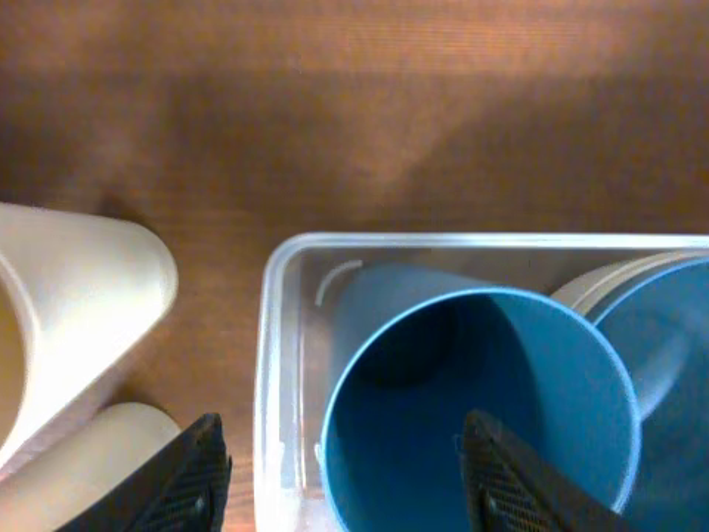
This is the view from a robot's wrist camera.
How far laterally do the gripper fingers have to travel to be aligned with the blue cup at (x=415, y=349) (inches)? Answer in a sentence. The TCP must translate sideways to align with the blue cup at (x=415, y=349), by 1.5 in right.
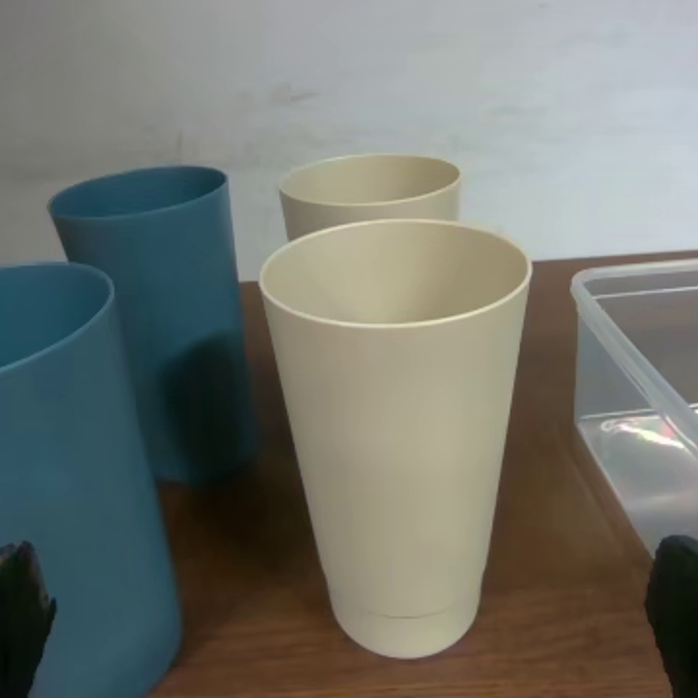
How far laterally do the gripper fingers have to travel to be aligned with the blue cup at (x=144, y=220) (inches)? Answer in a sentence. The TCP must translate sideways to align with the blue cup at (x=144, y=220), by 3.7 in left.
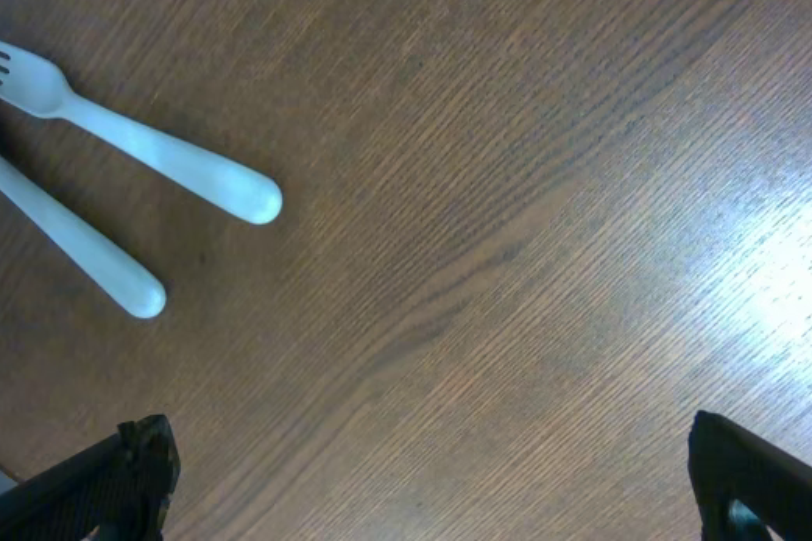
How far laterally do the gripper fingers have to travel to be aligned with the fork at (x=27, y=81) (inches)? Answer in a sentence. The TCP must translate sideways to align with the fork at (x=27, y=81), by 6.9 in left.
